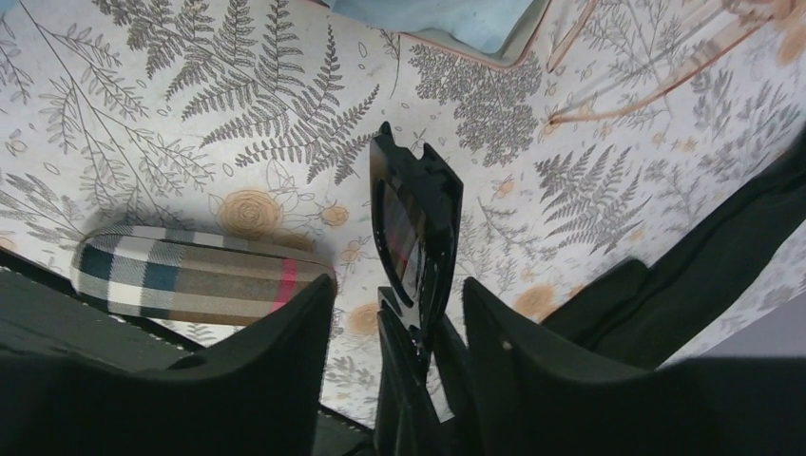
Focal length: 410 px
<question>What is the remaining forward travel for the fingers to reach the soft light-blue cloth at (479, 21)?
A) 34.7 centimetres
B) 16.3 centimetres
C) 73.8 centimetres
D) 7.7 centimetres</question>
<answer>B</answer>
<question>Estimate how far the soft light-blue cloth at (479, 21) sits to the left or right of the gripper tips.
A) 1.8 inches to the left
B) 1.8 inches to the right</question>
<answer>B</answer>
